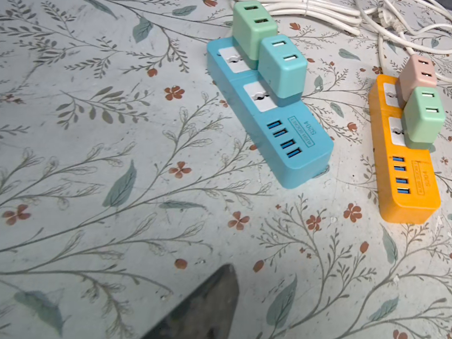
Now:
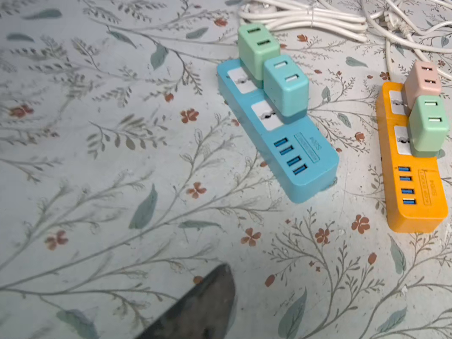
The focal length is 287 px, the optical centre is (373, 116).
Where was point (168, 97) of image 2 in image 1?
[151, 72]
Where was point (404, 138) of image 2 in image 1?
[398, 130]
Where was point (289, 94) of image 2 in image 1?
[287, 74]
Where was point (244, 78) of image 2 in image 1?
[237, 58]
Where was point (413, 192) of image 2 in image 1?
[407, 182]
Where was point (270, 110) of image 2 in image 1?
[263, 92]
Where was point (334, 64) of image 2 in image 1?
[326, 54]
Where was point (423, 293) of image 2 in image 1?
[414, 283]
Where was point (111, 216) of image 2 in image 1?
[82, 192]
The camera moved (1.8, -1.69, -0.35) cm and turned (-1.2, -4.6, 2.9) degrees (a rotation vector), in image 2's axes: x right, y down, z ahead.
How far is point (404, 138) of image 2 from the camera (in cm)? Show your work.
In image 1: (398, 130)
Lens distortion: small
Without the rotation = (398, 130) rotated by (1.2, 4.6, -2.9) degrees = (422, 122)
Disparity in x = 422 - 404 = 18 px
Pixels from centre = 422 - 373 = 49 px
Depth = (focal length * move right - pixels from centre * move ahead) / disparity = (287 * 1.8 - 49 * (-0.35)) / 18 = (516.6 - (-17.15)) / 18 = 533.75 / 18 = 29.7 cm
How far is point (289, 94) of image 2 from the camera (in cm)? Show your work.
In image 1: (287, 74)
Lens distortion: small
Without the rotation = (287, 74) rotated by (1.2, 4.6, -2.9) degrees = (309, 73)
Disparity in y = 73 - 94 = -21 px
Pixels from centre = 73 - 116 = -43 px
Depth = (focal length * move down - pixels from centre * move ahead) / disparity = (287 * (-1.69) - (-43) * (-0.35)) / (-21) = (-485.03 - 15.05) / (-21) = -500.08 / (-21) = 23.8 cm
